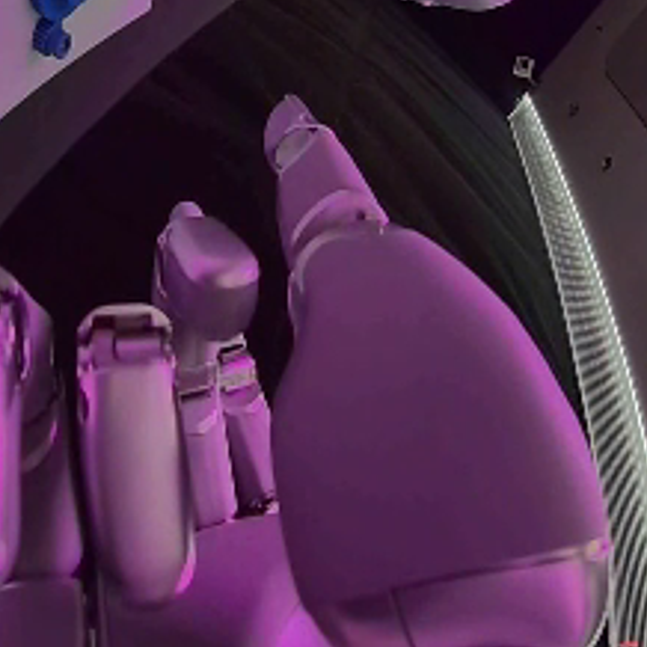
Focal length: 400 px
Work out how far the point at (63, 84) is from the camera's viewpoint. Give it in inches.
10.4 inches.
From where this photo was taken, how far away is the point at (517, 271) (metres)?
1.539 metres.
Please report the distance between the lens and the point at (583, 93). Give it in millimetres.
2022 millimetres.
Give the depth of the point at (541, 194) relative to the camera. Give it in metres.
2.065 metres.
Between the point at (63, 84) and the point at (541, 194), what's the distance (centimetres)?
236.7 centimetres.
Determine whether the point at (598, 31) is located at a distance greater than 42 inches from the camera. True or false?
True.
